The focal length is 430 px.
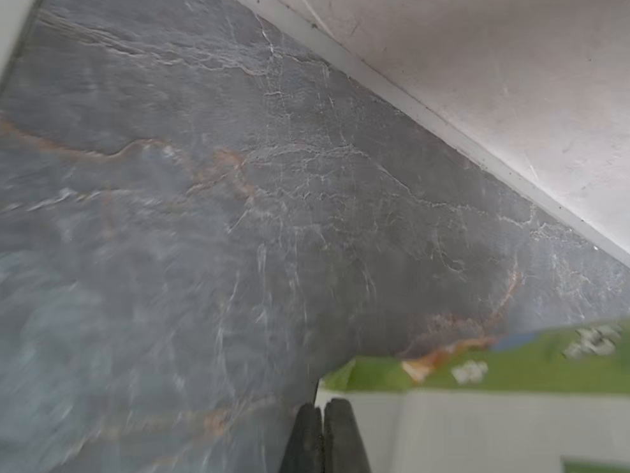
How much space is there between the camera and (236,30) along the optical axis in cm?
20.6

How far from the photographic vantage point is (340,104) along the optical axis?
0.246 m

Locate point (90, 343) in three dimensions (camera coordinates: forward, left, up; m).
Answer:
(0.156, 0.078, -0.034)

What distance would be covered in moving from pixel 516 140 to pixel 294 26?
21.6 cm

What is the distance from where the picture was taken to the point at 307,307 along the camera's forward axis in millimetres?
215

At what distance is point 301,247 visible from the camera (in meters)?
0.216

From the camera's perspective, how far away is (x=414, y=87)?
0.287 m

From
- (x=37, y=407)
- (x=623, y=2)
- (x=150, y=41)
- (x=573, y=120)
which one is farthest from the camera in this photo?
(x=573, y=120)

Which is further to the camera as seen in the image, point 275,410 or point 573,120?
point 573,120

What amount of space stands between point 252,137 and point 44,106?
8.5 centimetres

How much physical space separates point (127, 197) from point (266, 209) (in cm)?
6.3

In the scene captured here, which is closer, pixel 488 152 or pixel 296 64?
pixel 296 64

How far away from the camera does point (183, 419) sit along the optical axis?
173 millimetres

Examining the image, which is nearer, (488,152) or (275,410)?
(275,410)

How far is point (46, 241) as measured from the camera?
0.150 metres

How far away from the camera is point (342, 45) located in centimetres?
25.3

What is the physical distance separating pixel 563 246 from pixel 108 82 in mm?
412

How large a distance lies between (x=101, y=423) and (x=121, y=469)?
0.017 meters

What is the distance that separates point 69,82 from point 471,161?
0.901 feet

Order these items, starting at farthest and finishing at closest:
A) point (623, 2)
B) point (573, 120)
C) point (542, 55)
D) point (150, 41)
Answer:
point (573, 120)
point (542, 55)
point (623, 2)
point (150, 41)

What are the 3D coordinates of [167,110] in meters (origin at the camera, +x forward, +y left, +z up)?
(0.180, 0.063, 0.051)

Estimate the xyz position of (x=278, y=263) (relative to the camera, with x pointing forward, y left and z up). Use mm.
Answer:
(207, 17, -11)

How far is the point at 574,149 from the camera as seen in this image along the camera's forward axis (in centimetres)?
35.9
